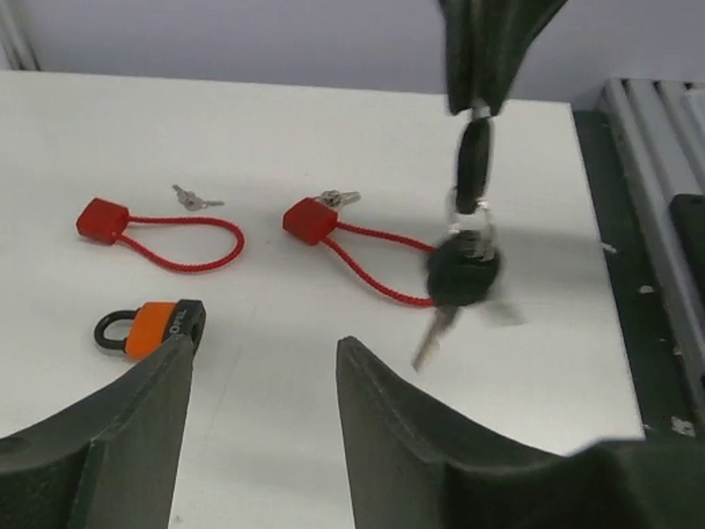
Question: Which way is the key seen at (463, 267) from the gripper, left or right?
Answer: right

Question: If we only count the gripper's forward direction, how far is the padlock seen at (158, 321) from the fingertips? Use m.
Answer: about 0.116 m

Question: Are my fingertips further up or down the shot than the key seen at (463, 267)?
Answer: down

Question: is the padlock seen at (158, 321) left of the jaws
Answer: yep

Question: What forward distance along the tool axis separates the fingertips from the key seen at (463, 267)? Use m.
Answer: about 0.017 m

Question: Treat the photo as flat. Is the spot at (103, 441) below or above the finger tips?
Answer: below

